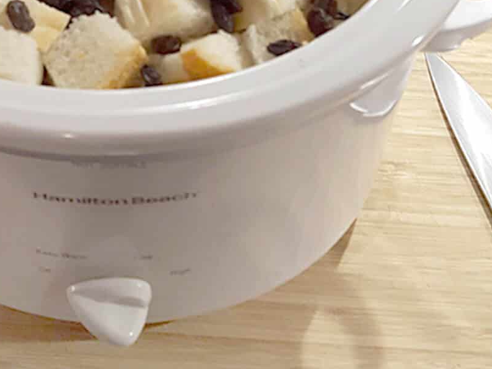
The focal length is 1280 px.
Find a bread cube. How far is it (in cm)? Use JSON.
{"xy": [95, 55], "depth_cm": 45.1}
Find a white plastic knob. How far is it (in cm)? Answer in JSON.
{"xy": [111, 308], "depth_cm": 47.3}
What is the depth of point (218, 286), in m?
0.495
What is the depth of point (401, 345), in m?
0.536
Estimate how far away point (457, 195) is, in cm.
59.3
